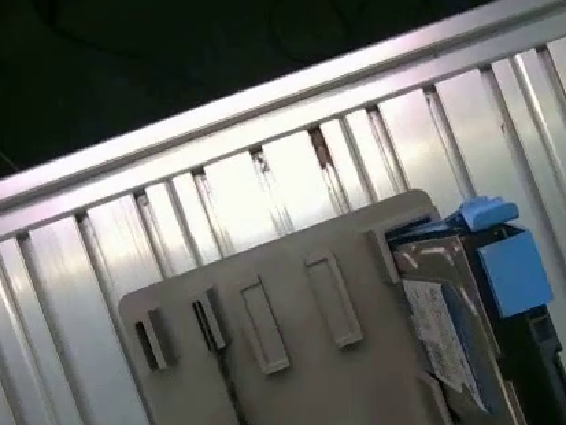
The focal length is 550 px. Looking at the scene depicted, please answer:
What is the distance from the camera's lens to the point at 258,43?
1.21 m

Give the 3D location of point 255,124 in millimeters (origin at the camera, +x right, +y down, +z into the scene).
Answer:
(-17, -56, 355)

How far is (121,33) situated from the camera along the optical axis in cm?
122.1

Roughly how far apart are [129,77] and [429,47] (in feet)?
3.21

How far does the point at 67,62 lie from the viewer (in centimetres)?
122.1

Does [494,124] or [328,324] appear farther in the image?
[494,124]

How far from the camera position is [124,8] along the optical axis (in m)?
1.22

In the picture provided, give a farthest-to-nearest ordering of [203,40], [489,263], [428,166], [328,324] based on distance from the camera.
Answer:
[203,40] → [428,166] → [328,324] → [489,263]

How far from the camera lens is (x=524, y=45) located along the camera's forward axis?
0.35 metres

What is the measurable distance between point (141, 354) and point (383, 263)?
149mm

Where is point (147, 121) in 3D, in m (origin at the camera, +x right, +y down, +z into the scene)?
(-0.295, -0.198, 1.213)

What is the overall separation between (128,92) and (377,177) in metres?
0.98

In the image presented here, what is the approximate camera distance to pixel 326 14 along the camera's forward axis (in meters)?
1.21

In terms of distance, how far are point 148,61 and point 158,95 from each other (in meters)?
0.08

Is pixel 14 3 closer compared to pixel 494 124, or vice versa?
pixel 494 124

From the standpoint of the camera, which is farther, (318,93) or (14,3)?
(14,3)

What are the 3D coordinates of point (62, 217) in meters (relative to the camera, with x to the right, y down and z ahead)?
(-0.141, 0.003, 0.353)

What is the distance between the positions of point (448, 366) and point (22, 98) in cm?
119.9

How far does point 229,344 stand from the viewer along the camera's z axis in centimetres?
33.1

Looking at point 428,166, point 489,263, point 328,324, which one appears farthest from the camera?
point 428,166

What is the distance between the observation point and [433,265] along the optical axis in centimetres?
23.2

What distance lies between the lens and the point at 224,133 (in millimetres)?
355
